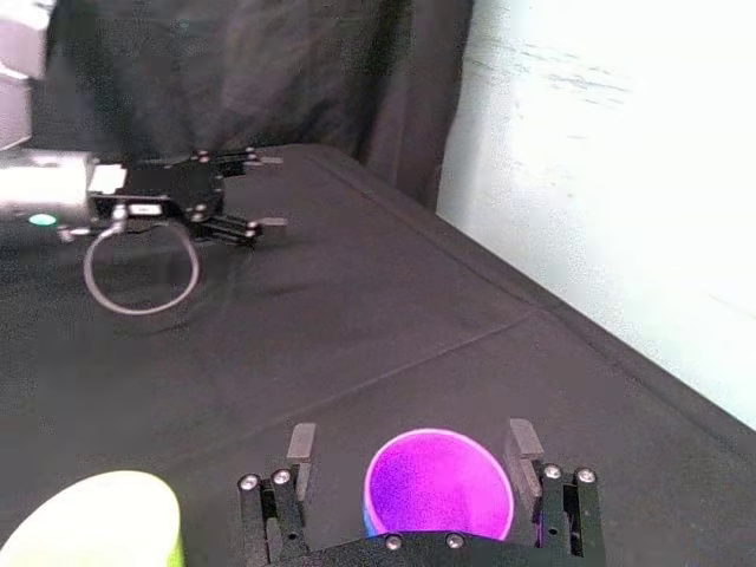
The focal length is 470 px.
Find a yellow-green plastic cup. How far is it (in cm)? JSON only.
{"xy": [116, 519], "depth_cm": 21.0}
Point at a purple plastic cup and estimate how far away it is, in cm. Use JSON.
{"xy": [431, 481], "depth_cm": 25.1}
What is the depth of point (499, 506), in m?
0.217
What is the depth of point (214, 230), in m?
0.370
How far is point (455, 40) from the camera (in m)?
0.761
